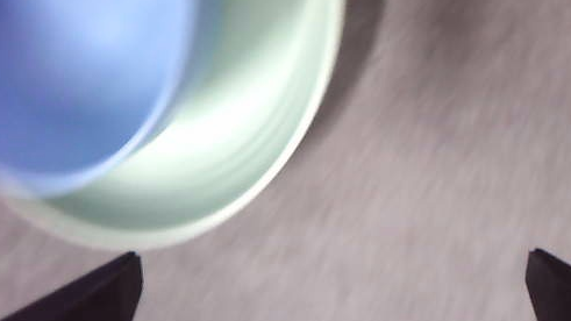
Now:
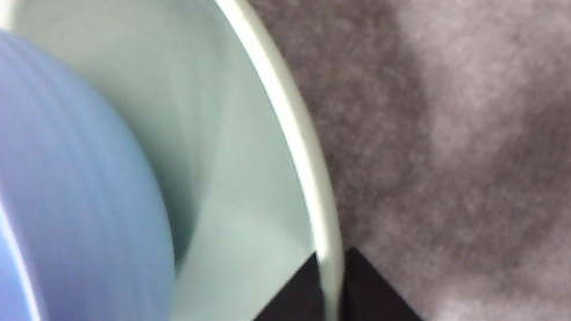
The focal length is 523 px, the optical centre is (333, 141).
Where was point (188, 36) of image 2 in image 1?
out of view
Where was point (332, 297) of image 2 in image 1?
moved
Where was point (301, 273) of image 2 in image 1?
on the gripper
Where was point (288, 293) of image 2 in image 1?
on the gripper
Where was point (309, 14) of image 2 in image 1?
out of view
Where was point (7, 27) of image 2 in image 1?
out of view
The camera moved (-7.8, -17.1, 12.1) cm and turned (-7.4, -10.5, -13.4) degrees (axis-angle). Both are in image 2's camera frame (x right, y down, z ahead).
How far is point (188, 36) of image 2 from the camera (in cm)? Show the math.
Same point in image 1: out of view, so can't triangulate
Depth by eye ≈ 13.8 cm
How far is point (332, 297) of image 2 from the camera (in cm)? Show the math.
Same point in image 1: it moved, so can't triangulate
Depth by eye ≈ 10.0 cm
